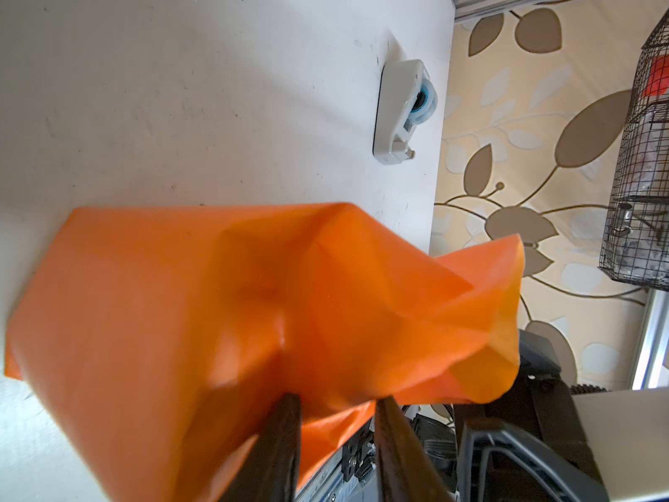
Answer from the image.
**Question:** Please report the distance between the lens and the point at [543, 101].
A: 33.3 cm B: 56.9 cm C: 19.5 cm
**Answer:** B

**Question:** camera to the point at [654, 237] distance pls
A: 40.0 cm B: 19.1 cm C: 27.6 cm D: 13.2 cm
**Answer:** A

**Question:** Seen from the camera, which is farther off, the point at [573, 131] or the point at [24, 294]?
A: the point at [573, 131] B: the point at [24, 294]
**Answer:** A

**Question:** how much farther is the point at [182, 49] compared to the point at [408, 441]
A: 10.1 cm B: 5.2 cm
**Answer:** A

